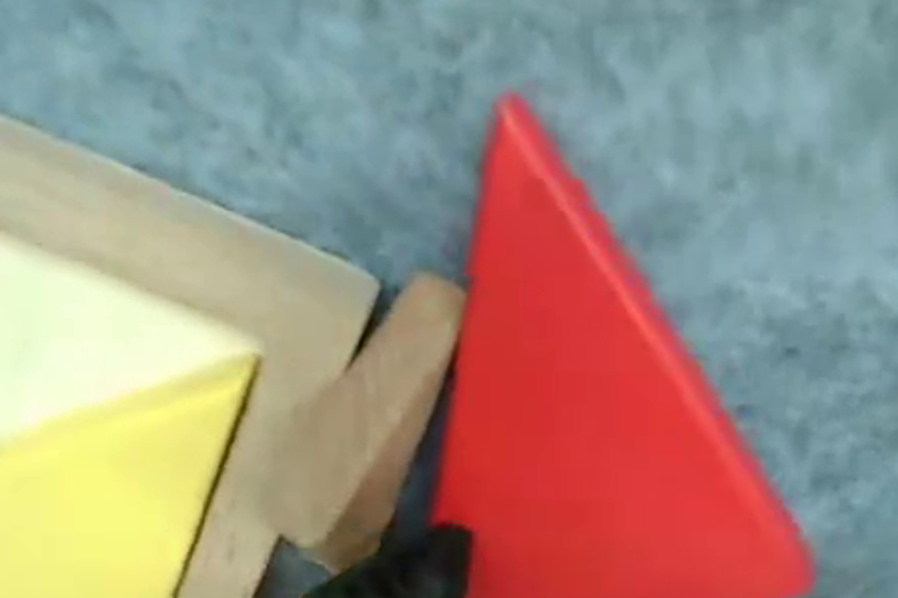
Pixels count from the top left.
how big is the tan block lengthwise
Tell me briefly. My estimate is 1.4 in.
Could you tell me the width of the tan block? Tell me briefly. About 0.5 in.
